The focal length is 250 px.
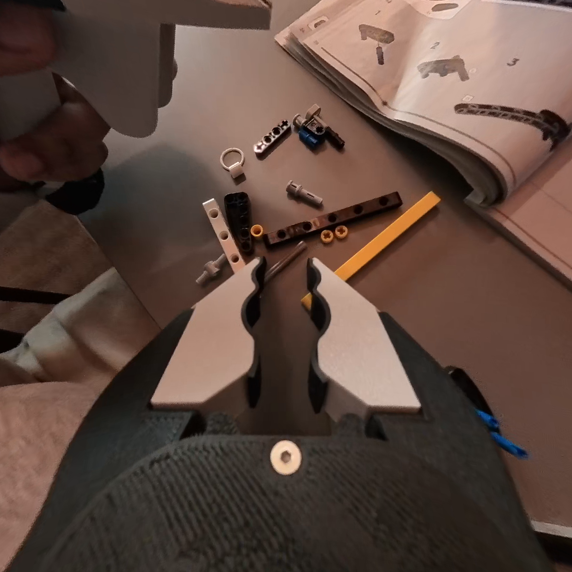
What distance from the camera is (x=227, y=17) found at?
0.281 ft

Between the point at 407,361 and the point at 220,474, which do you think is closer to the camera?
the point at 220,474

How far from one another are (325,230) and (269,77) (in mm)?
123

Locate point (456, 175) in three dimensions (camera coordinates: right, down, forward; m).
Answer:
(0.107, -0.070, 0.158)

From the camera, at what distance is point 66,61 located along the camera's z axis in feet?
0.299

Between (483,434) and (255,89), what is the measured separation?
0.222 m

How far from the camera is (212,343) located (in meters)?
0.080

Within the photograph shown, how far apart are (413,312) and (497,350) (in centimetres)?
4.8

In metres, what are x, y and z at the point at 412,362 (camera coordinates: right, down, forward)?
(0.037, 0.022, 0.074)

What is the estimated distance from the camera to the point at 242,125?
0.175 metres

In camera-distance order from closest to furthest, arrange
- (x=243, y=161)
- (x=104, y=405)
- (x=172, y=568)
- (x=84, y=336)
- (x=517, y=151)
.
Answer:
(x=172, y=568) < (x=104, y=405) < (x=517, y=151) < (x=243, y=161) < (x=84, y=336)

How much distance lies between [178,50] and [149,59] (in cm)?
13.9

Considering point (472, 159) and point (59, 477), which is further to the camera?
point (472, 159)

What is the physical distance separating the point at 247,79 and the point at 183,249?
0.132m

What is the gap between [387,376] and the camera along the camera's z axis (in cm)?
7.0

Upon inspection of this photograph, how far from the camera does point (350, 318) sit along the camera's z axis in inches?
3.55

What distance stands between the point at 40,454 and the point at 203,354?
0.467ft

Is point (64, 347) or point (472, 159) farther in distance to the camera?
point (64, 347)

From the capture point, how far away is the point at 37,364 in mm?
215

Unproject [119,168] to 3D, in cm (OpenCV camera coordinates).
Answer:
(-11.6, -8.2, 17.6)

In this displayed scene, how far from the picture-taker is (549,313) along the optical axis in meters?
0.142

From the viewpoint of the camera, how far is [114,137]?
181mm

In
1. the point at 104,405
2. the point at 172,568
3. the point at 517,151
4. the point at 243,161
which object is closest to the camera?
the point at 172,568
